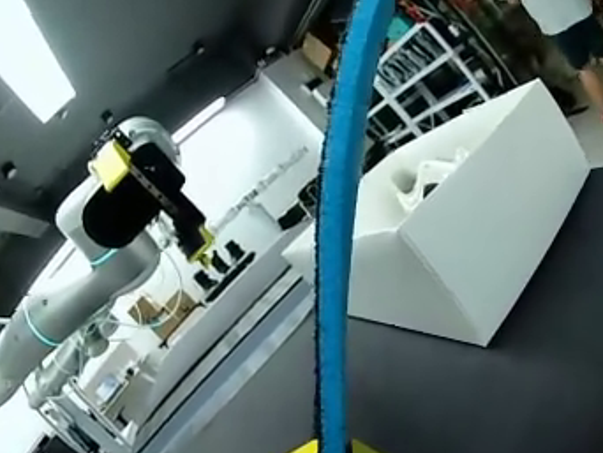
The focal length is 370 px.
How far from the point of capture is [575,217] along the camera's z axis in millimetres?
336

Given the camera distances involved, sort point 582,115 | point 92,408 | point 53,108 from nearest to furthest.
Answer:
1. point 92,408
2. point 53,108
3. point 582,115

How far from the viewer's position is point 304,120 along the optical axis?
4.867 m

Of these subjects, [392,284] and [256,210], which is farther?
[256,210]

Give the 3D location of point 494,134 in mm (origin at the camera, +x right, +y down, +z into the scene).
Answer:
(176, -95, 309)

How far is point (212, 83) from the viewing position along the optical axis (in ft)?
15.257

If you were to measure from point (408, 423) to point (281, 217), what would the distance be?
11.847 feet

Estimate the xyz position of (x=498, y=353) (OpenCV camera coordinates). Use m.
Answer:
(0.171, 0.105, 0.276)

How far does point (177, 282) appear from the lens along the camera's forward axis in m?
4.135

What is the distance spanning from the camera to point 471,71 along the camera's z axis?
2.782 metres

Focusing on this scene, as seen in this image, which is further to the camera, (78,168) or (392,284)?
(78,168)

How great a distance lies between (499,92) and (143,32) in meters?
3.499

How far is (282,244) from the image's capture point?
7.252 ft

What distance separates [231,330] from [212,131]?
3.818 metres

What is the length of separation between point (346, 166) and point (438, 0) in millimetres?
3386

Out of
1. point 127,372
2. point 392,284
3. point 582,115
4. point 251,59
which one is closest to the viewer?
point 392,284

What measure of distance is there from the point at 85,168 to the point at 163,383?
147.50 inches

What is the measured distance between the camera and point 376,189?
67.8 cm

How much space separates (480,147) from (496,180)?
35mm

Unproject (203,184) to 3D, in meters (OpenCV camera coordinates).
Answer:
(-1.200, -0.552, 4.465)

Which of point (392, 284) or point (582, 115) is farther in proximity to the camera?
point (582, 115)

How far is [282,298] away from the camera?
43.94 inches

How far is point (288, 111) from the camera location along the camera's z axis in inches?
190.75
